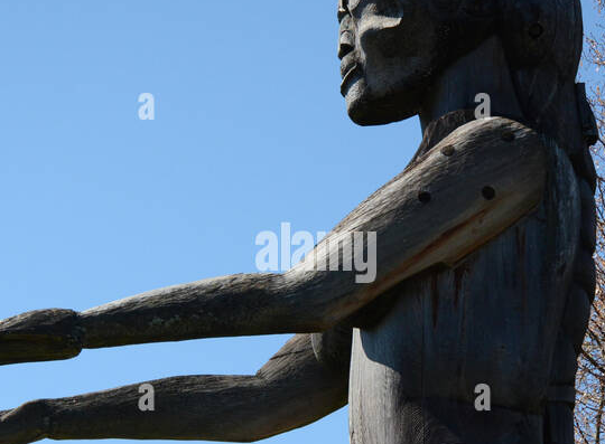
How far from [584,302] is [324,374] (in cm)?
73

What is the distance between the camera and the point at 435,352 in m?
4.09

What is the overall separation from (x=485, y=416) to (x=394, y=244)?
48cm

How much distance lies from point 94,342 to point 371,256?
0.70 meters

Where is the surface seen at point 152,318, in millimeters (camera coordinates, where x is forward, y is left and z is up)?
(4071, 363, -234)

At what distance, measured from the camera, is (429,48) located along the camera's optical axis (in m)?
4.52

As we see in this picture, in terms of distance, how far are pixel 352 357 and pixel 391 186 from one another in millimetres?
470

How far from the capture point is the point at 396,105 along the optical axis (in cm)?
461

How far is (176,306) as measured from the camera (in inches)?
161

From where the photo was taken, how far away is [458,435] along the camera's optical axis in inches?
159

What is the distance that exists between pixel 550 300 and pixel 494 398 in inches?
12.3

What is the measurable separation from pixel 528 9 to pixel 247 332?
3.86ft

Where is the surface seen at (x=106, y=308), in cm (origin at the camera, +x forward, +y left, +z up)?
(408, 48, -21)

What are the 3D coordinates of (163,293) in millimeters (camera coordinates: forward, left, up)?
(4116, 342, -176)

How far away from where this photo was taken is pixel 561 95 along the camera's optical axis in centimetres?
456

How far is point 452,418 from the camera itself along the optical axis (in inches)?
160

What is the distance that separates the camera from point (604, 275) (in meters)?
11.2

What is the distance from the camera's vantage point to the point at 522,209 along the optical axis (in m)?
4.21
